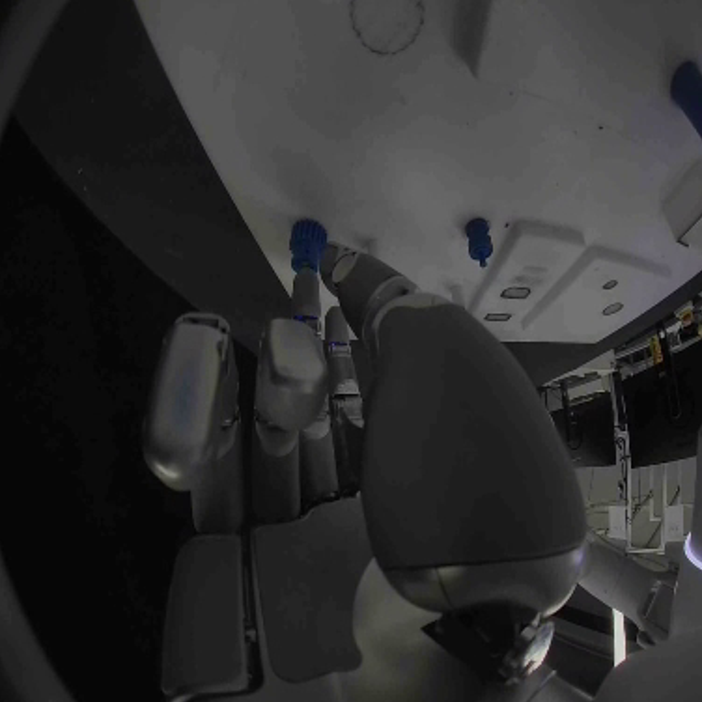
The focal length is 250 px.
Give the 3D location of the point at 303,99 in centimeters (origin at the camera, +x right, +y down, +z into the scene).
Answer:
(-2.0, -7.7, 7.8)

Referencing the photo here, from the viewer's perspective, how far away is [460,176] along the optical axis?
0.100 m

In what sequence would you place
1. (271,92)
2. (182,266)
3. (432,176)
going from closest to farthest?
(271,92)
(432,176)
(182,266)

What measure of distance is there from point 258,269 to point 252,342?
148mm

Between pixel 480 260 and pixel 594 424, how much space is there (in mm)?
1550

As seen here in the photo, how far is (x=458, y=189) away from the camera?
0.107 metres

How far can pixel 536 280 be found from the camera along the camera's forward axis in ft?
0.481

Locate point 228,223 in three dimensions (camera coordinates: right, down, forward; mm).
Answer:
(-76, -62, 138)

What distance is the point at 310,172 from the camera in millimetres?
108

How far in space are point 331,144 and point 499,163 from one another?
76 millimetres

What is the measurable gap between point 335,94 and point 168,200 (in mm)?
112

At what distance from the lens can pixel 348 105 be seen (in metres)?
0.080

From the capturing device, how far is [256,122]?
86 mm

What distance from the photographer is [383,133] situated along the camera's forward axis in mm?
88

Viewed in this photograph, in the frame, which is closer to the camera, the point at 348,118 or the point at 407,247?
the point at 348,118

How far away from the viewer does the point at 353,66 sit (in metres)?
0.067

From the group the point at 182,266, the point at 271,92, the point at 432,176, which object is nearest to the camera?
the point at 271,92

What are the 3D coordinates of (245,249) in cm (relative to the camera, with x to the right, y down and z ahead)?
(-7.2, -5.5, 15.9)

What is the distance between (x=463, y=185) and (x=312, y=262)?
85 millimetres

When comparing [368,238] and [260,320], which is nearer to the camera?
[368,238]

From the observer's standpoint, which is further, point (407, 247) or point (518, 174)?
point (407, 247)

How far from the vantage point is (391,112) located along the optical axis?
0.080 m

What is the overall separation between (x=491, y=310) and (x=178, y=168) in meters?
0.234
